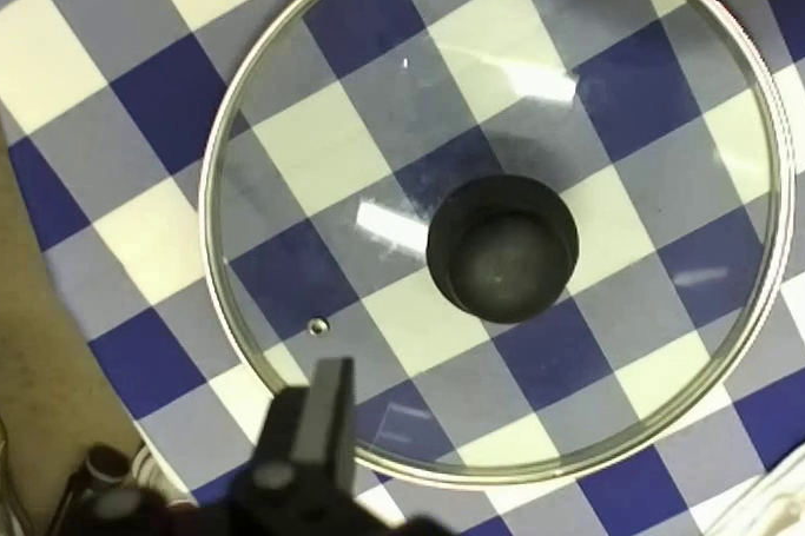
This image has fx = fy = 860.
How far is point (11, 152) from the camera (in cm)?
35.2
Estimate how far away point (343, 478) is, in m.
0.126
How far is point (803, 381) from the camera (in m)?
0.394
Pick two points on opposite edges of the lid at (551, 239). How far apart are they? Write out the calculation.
Physical size ≈ 24.4 cm
Opposite edges: (277, 18), (720, 376)
Size in pixels = sqrt((720 - 277)^2 + (376 - 18)^2) = 570 px
